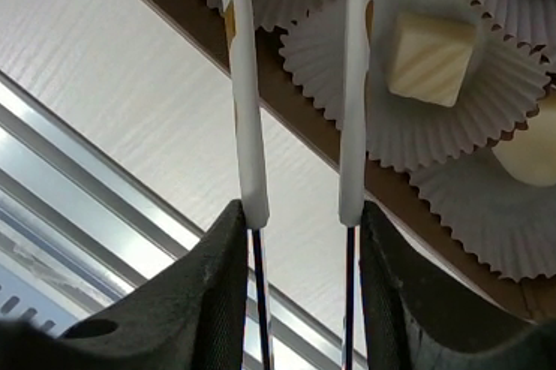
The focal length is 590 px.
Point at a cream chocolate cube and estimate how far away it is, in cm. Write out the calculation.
Location: (432, 50)
Edges: (422, 100), (438, 18)
Span in pixels = √((438 − 422)² + (100 − 18)²) = 84 px
Actual span ≈ 2.7 cm
Depth = focal length × actual span / span in pixels = 590 × 2.7 / 84 = 19.0 cm
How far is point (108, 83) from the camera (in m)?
0.231
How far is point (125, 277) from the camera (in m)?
0.279
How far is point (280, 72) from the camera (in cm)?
18.5
